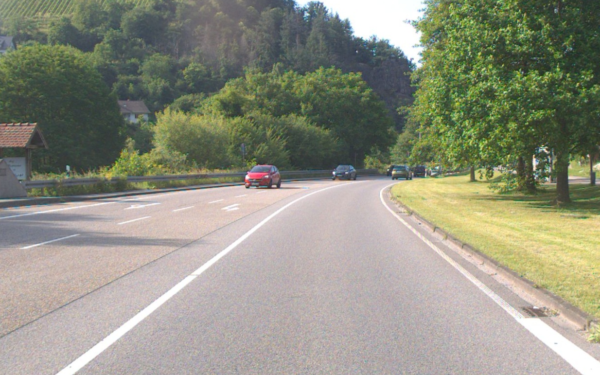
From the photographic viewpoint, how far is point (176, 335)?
23.9 feet

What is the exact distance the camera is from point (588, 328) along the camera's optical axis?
24.1ft

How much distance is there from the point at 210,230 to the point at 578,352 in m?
13.4

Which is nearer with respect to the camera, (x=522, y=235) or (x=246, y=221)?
(x=522, y=235)

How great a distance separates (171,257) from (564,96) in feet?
52.6

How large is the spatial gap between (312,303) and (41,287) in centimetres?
359

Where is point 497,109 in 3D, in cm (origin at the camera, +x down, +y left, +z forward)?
(-236, -629, 2456)

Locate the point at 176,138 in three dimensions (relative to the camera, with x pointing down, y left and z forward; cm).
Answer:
(-383, 1005, 6501)

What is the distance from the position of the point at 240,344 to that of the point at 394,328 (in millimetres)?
1515

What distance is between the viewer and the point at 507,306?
28.5 ft

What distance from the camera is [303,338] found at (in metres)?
7.14

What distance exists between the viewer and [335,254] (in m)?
13.8

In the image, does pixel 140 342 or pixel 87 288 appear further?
pixel 87 288

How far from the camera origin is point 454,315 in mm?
8067

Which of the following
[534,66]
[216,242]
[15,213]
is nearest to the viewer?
[216,242]

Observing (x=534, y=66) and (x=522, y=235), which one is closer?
(x=522, y=235)

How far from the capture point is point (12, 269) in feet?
38.7

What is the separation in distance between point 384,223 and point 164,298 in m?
12.6

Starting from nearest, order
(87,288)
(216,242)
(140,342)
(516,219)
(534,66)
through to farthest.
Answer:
(140,342)
(87,288)
(216,242)
(516,219)
(534,66)

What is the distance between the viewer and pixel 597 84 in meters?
25.4

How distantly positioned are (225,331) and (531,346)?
9.23ft

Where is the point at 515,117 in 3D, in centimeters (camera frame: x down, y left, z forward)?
(-210, -683, 2454)

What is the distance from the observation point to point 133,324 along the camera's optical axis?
308 inches
